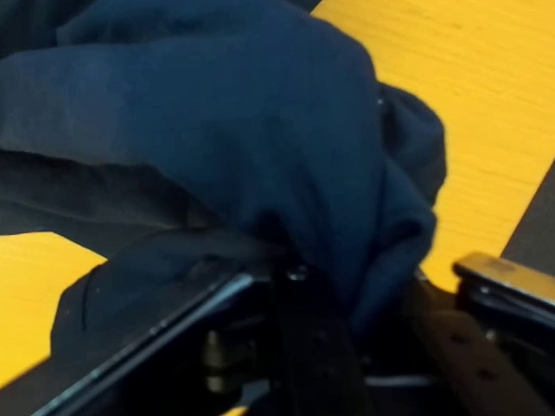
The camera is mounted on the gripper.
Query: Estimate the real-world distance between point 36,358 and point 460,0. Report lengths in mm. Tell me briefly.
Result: My estimate is 364 mm.
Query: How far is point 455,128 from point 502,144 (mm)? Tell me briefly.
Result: It's about 40 mm.
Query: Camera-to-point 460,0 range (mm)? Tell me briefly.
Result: Roughly 368 mm from the viewpoint.
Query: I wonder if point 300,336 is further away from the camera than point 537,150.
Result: No
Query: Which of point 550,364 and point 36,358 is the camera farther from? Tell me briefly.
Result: Point 36,358.
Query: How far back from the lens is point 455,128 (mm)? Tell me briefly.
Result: The depth is 407 mm.
